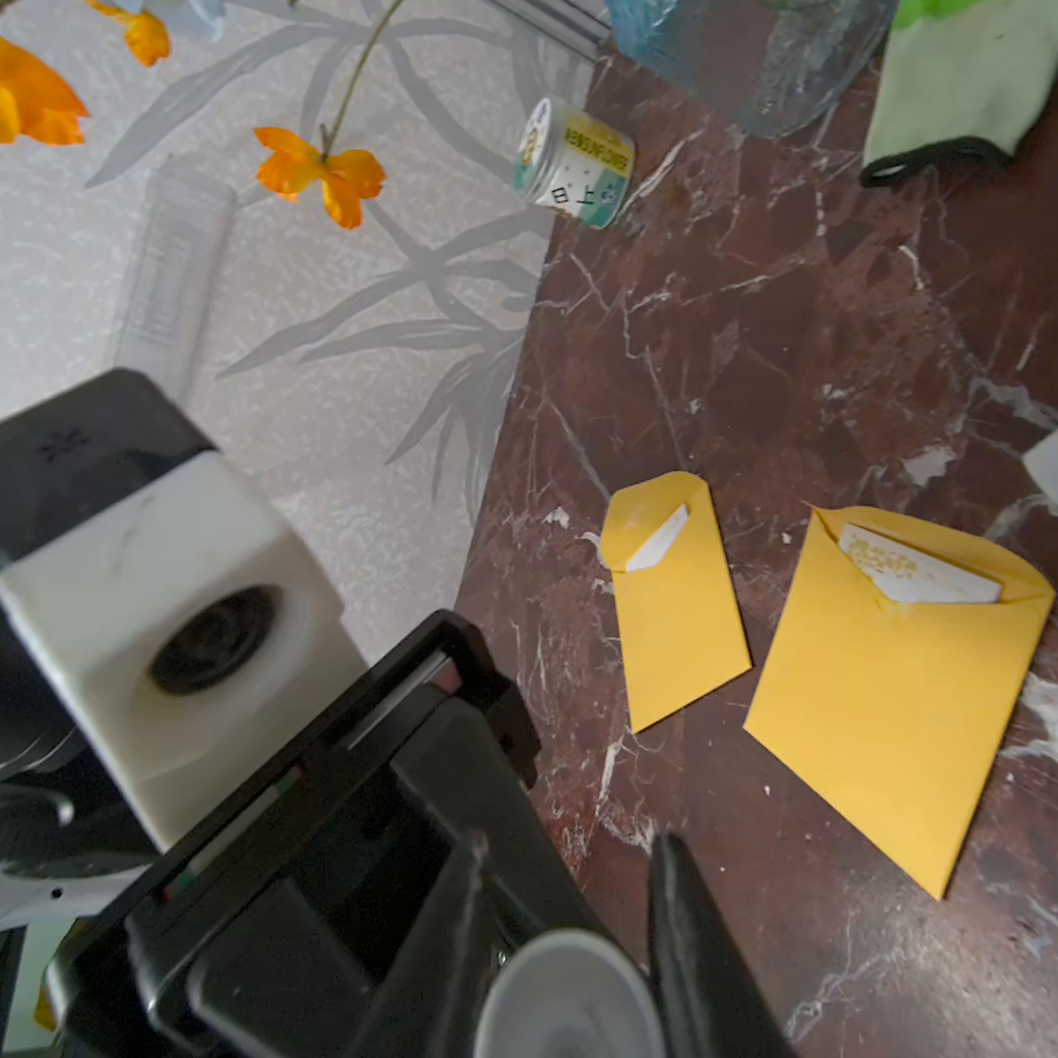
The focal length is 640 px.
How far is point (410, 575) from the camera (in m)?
0.809
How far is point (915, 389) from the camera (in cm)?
28.1
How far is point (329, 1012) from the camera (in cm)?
10.5
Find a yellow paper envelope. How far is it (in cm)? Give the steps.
Position in the image: (888, 683)
Opposite edges: (771, 650), (1003, 734)
Apparent size = √((1003 - 771)² + (734 - 650)²) = 247 px
Physical size ≈ 10.5 cm
Depth = focal length × physical size / apparent size = 640 × 10.5 / 247 = 27.2 cm
